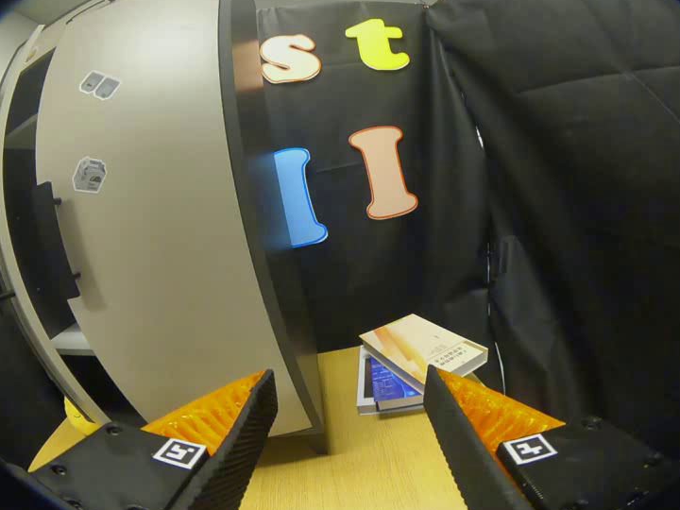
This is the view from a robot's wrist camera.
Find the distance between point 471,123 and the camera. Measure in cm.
77 cm
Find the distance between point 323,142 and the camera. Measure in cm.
77 cm
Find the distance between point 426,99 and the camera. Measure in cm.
81 cm
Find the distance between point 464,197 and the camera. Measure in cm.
84 cm
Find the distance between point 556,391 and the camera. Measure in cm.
63 cm
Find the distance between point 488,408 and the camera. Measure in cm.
10 cm
